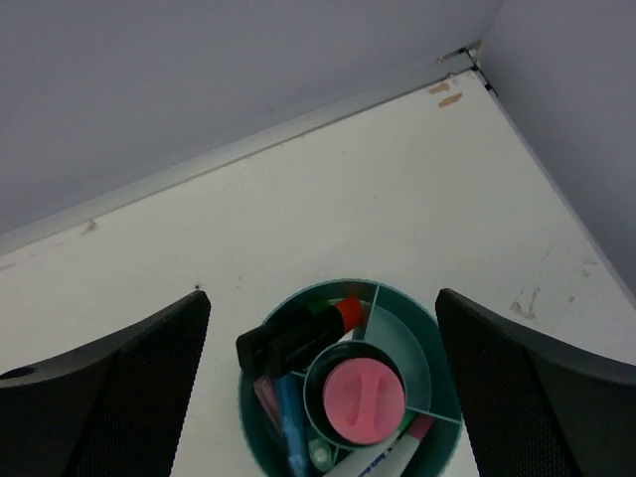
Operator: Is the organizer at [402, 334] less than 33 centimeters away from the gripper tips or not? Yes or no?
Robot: Yes
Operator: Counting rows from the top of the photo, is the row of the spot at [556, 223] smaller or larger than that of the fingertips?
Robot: Smaller
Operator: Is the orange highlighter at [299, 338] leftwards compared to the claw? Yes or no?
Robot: Yes
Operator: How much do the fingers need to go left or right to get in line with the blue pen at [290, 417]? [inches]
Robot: 0.9 left
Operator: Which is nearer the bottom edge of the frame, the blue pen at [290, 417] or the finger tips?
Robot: The blue pen at [290, 417]
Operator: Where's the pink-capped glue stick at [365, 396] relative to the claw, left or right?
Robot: right
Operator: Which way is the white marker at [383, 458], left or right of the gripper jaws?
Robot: right
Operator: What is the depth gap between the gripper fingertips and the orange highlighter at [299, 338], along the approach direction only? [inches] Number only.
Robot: 1.4
